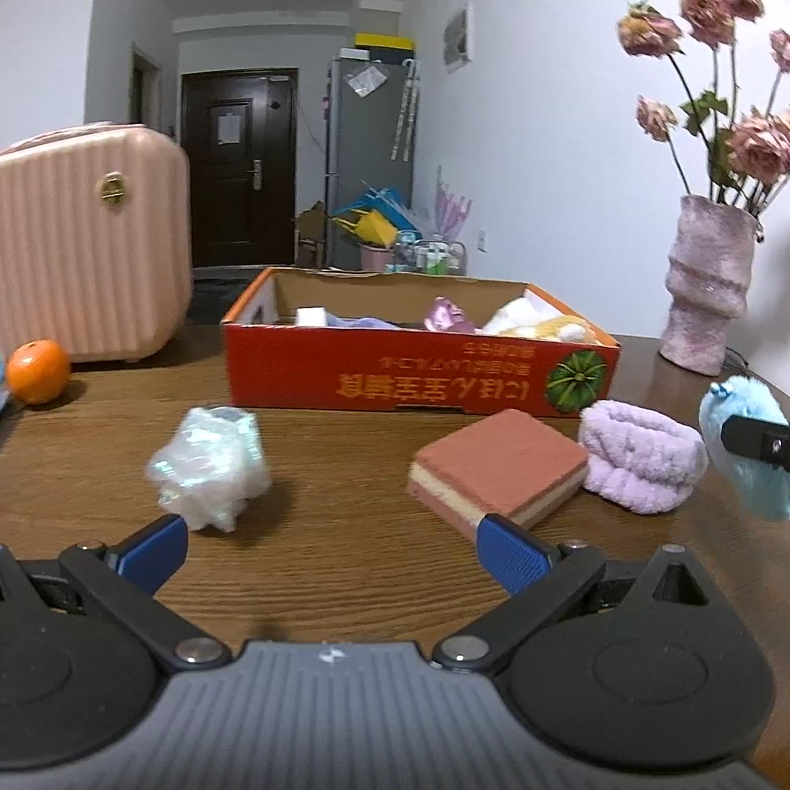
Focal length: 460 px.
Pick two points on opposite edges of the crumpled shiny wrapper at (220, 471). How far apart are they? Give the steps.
Physical size ≈ 5.4 cm
Opposite edges: (174, 435), (254, 498)
Size in pixels = √((254 − 174)² + (498 − 435)²) = 102 px
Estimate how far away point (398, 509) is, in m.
0.263
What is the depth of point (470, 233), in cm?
187.3
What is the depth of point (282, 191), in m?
4.282
